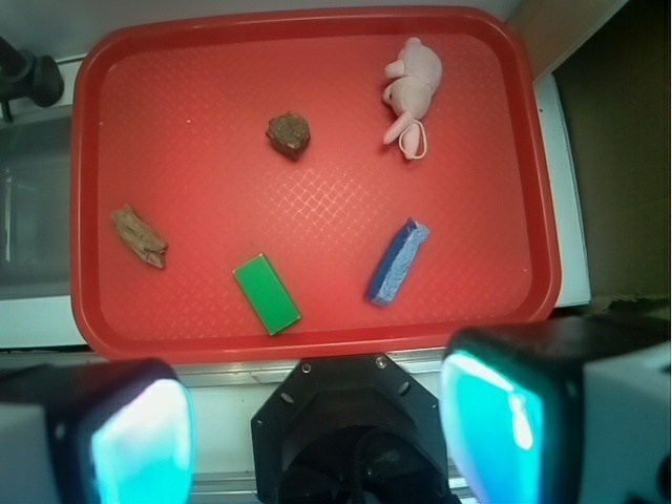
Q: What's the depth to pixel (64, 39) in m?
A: 0.293 m
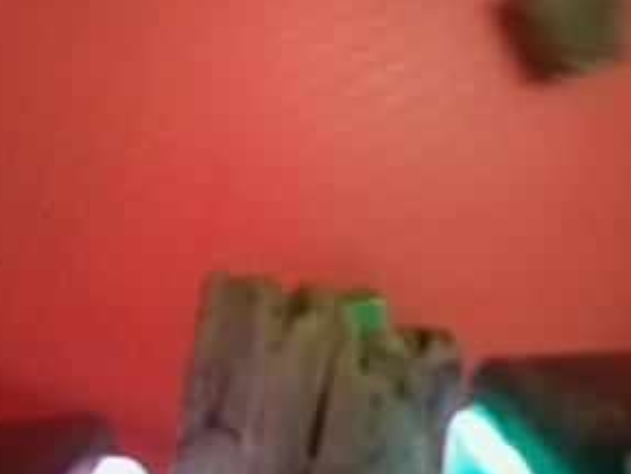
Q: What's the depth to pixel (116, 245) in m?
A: 0.220 m
